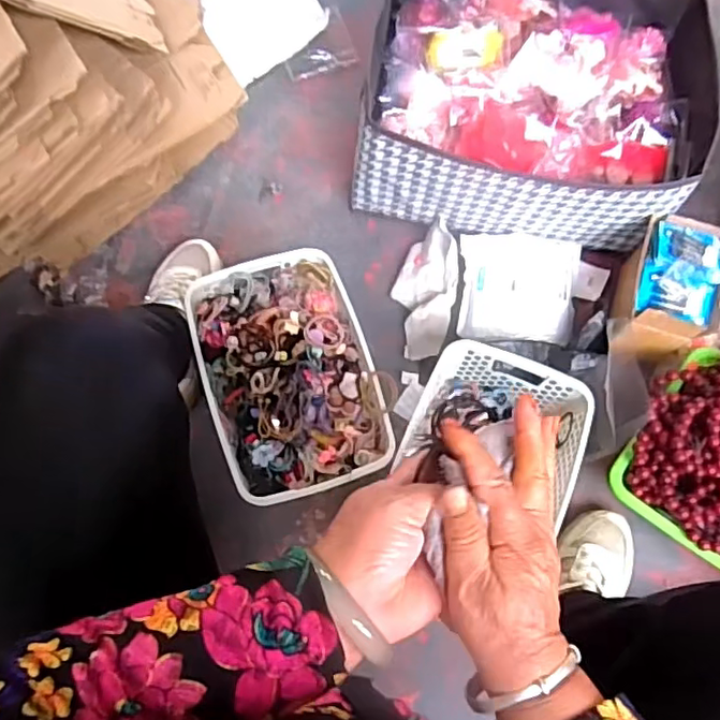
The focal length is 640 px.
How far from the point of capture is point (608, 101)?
886mm

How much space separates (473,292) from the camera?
89.4 centimetres

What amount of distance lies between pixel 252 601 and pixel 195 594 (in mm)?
32

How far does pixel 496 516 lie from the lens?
0.327 metres

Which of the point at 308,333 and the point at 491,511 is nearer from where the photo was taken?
the point at 491,511

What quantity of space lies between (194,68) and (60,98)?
212 mm

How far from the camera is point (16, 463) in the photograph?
1.291ft

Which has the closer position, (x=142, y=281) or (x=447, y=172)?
(x=447, y=172)

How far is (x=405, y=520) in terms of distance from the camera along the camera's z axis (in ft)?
1.054

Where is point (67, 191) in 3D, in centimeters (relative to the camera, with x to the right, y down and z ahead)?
(-38.5, -21.2, 87.3)

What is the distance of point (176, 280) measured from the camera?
2.764ft

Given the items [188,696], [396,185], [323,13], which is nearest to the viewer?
[188,696]

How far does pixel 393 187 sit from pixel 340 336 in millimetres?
225

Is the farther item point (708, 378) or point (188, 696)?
point (708, 378)

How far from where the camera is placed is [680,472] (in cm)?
73.5

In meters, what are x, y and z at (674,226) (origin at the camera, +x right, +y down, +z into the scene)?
(0.389, -0.156, 0.840)

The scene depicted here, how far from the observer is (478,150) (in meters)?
0.847

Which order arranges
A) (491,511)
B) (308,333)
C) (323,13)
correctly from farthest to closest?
(323,13) → (308,333) → (491,511)

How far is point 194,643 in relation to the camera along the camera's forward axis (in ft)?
0.919

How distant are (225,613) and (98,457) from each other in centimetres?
17.5

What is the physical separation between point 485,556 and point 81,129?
0.768 m

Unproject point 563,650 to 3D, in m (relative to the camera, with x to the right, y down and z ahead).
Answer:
(0.107, 0.154, 0.318)

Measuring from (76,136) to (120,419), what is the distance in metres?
0.557
